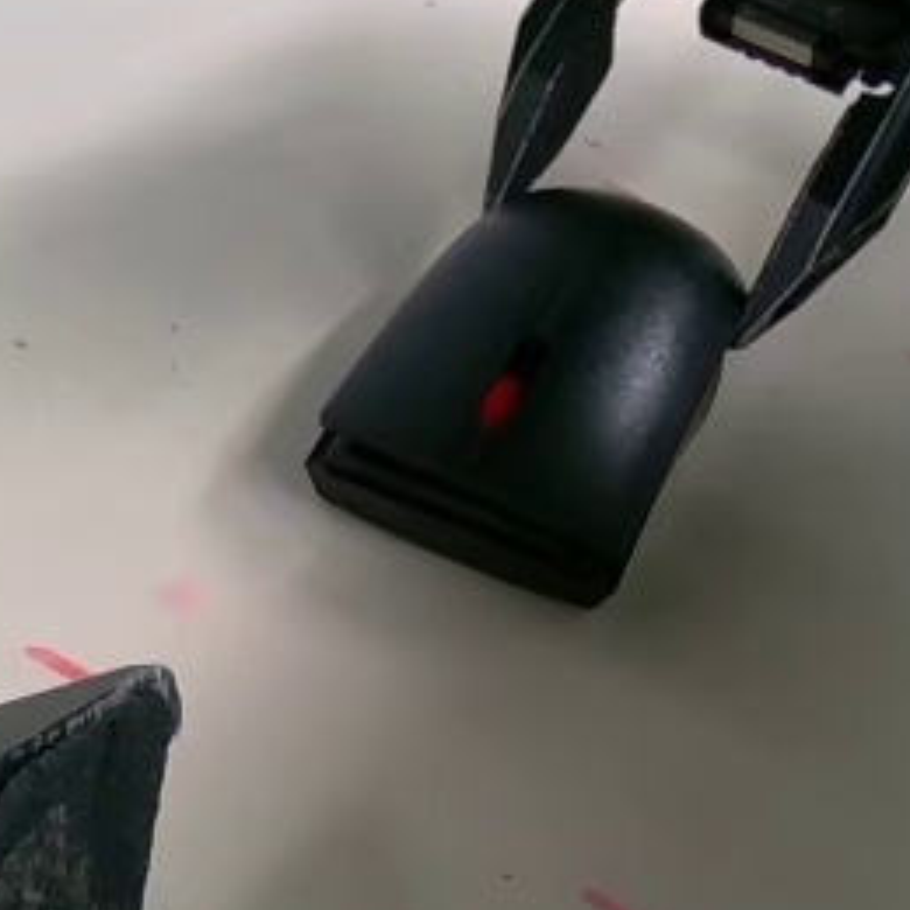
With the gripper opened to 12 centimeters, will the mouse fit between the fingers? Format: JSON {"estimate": true}
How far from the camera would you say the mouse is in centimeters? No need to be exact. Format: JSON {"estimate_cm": 23}
